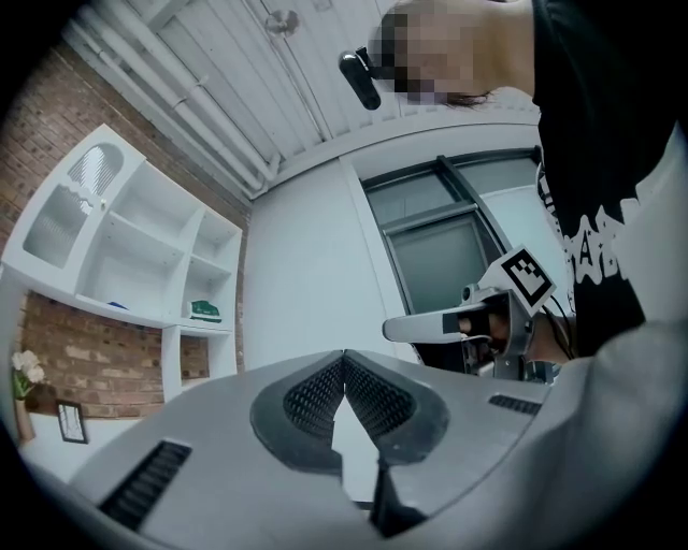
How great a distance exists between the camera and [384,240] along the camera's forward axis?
41.55 inches

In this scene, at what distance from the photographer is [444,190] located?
125.0 cm

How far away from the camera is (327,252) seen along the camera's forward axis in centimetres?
106.6

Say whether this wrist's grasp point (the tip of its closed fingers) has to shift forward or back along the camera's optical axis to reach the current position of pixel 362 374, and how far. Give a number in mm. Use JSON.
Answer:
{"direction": "back", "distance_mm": 25}

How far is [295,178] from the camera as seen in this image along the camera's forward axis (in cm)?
152.1

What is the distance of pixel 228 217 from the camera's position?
123.6 cm

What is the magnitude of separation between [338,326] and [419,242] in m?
0.808

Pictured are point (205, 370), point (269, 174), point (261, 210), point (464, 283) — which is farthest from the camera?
point (261, 210)

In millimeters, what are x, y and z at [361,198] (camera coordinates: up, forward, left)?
(536, 1116, -140)

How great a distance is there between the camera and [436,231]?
1080 millimetres

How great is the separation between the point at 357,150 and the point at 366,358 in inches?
69.54

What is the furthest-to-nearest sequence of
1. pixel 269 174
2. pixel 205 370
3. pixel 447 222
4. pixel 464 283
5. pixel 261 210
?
pixel 261 210 > pixel 269 174 > pixel 447 222 > pixel 464 283 > pixel 205 370

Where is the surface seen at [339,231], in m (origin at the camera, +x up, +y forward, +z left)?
(0.278, 1.097, 0.022)

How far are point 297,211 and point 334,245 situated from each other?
0.540 meters

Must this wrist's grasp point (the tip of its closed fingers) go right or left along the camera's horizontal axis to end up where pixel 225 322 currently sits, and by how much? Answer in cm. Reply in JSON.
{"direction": "left", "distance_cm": 62.2}

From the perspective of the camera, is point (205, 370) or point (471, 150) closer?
point (205, 370)

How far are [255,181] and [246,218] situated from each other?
0.409 m

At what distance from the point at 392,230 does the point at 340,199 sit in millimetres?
473

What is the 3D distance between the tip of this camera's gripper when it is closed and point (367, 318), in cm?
77.0

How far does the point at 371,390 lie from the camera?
0.256ft

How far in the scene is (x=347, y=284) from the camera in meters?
0.946

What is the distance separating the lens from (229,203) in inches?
50.10

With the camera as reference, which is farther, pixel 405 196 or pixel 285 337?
pixel 405 196

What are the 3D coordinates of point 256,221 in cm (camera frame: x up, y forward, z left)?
(50.0, 147.5, 85.8)

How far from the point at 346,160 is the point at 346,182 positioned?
0.994ft

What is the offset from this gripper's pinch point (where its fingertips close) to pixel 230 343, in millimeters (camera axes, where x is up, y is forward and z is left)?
(-304, 568, 565)

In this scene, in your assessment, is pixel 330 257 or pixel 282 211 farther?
pixel 282 211
